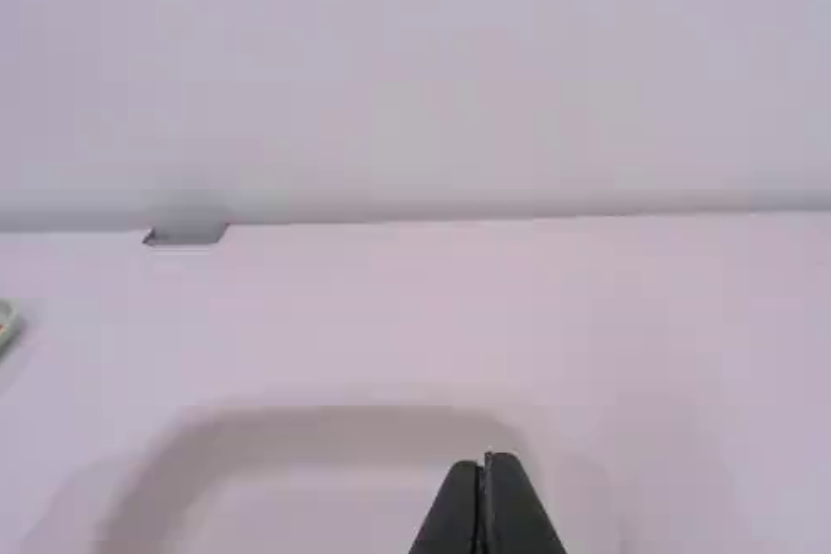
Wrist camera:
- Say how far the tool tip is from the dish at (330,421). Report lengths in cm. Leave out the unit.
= 26.0
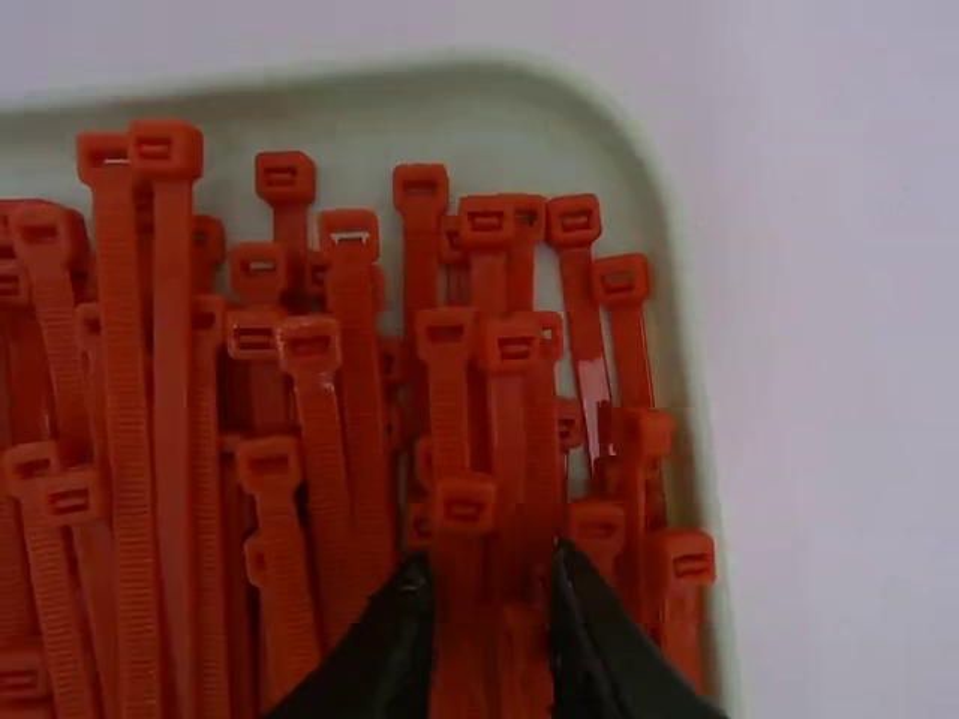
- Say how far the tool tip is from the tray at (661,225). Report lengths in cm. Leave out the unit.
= 6.6
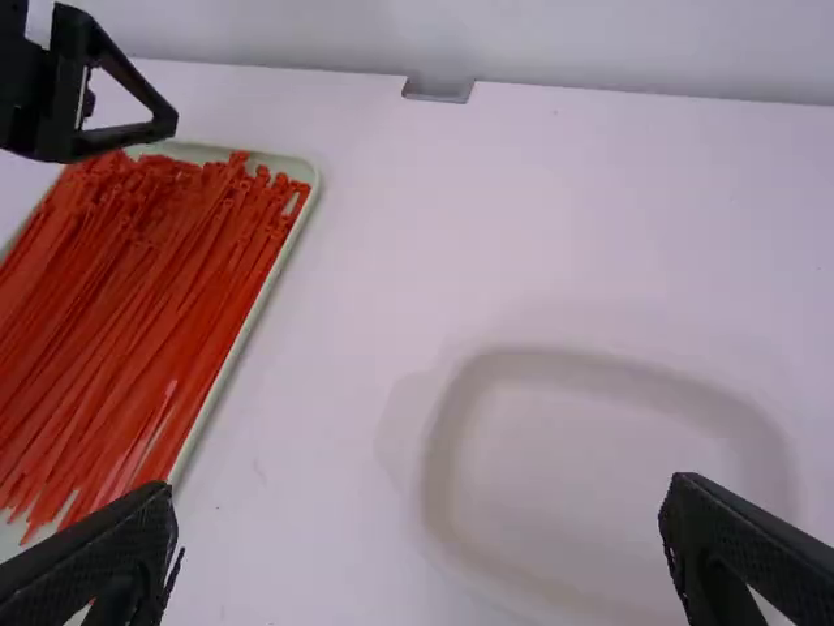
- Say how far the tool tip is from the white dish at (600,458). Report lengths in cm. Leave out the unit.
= 23.6
